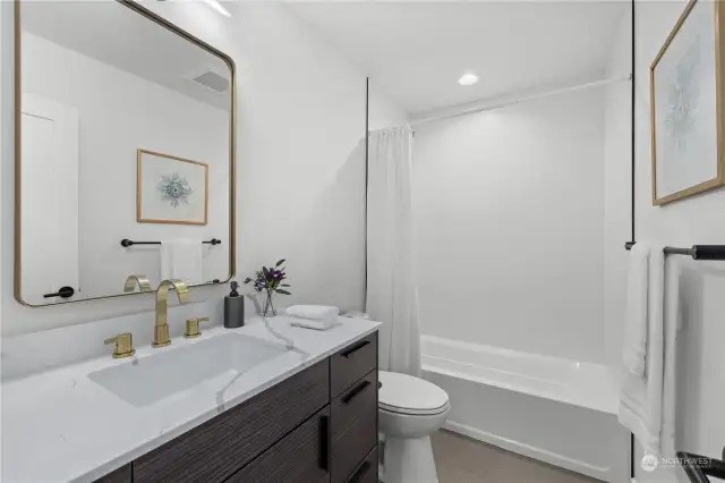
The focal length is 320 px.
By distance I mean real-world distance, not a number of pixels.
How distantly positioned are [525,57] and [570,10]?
1.45ft

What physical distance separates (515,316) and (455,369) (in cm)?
66

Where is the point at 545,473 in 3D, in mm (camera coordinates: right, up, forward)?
(1036, -1312, 1818)

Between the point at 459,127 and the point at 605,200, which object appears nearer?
the point at 605,200

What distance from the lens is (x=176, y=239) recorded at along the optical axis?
48.7 inches

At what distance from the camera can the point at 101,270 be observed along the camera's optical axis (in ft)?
3.36

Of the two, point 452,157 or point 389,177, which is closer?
point 389,177

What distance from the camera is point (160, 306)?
3.53 ft

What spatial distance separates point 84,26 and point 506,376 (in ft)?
9.81

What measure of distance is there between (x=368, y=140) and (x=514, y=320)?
188cm

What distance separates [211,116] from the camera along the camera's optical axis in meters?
1.34

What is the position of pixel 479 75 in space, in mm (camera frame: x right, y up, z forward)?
(874, 1237, 2393)

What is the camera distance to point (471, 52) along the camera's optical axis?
209 centimetres

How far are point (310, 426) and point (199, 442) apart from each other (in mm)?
377

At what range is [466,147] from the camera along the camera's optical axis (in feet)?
9.43

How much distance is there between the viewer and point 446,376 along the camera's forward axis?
216cm

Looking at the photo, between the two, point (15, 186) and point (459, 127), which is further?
point (459, 127)

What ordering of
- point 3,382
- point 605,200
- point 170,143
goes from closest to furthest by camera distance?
point 3,382, point 170,143, point 605,200

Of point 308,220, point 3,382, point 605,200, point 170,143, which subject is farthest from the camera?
point 605,200

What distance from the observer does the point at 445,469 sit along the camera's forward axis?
1832 millimetres

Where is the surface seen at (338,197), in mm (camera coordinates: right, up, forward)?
(-161, 289, 2127)

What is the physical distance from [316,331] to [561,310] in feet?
7.00

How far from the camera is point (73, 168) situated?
96cm
